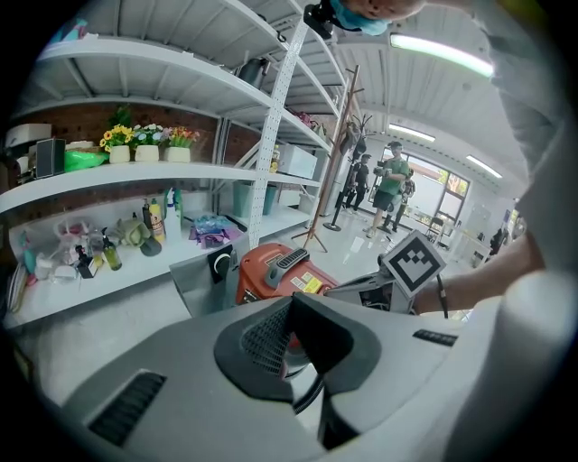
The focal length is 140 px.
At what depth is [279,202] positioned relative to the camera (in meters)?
2.032

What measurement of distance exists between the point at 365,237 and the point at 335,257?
3.547 feet

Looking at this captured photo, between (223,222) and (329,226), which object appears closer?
(223,222)

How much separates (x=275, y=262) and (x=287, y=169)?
102.7cm

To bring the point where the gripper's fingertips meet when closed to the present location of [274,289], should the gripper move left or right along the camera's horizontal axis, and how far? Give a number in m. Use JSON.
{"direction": "left", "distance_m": 0.044}

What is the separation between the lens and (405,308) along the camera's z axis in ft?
0.434

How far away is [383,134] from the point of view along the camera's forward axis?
3.733 m

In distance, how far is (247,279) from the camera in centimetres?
26.8

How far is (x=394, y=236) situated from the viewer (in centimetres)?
260.9

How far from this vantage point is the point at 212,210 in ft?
3.853

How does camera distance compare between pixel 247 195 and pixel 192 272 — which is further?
pixel 247 195

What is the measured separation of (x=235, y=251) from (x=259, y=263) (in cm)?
7.8

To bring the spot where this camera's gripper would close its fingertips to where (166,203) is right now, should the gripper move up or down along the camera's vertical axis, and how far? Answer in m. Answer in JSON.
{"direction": "up", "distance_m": 0.190}

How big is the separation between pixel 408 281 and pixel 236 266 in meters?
0.346

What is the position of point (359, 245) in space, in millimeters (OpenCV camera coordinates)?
(899, 199, 1689)

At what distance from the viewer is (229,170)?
59.9 centimetres

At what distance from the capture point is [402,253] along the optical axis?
148 millimetres

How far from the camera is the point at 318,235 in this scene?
1675 millimetres

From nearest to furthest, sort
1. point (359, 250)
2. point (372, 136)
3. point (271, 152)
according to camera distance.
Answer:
point (271, 152) → point (359, 250) → point (372, 136)

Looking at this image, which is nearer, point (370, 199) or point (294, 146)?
point (294, 146)

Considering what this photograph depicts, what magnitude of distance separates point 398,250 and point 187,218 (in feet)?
3.921

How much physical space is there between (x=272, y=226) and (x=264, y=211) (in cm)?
20.7

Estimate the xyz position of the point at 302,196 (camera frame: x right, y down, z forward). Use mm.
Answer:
(147, -464, 1779)

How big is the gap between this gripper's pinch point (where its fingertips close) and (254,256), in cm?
23.2

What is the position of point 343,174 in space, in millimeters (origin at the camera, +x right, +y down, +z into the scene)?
(980, -1072, 2387)

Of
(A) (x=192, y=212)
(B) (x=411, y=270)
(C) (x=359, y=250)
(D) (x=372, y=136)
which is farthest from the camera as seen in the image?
(D) (x=372, y=136)

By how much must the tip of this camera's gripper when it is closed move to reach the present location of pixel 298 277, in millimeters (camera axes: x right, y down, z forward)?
(7, 56, 198)
